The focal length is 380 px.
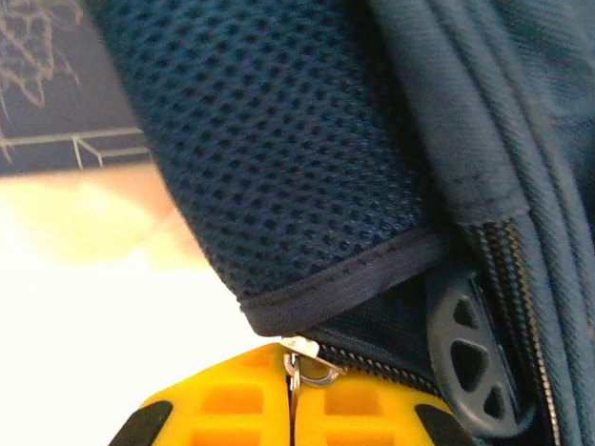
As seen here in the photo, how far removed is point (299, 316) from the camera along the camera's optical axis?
2.65 inches

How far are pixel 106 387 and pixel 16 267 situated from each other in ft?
0.156

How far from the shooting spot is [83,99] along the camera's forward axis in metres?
0.107

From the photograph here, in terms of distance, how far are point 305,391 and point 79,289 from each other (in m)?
0.085

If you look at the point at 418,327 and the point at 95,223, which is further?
the point at 95,223

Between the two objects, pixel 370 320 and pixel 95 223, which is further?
pixel 95 223

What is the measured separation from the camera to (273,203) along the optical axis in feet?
0.223

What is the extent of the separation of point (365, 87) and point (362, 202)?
0.84 inches

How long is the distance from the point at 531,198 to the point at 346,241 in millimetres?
32

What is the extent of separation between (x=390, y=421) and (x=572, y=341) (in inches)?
1.41

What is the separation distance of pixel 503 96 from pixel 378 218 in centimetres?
2.9

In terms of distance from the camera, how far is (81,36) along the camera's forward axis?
0.105 m

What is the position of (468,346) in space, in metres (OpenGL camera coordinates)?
(0.031, -0.023, -0.069)

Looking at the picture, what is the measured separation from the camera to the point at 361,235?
7.0cm

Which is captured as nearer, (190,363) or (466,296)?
(466,296)

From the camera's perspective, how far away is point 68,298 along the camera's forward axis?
0.115 meters

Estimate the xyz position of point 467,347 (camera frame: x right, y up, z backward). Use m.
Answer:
(0.031, -0.023, -0.069)

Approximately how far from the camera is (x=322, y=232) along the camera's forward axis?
0.225 feet

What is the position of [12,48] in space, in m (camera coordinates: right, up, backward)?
(-0.079, 0.049, -0.102)

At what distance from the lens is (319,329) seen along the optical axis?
0.070 meters

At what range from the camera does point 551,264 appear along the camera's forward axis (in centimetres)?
6.4
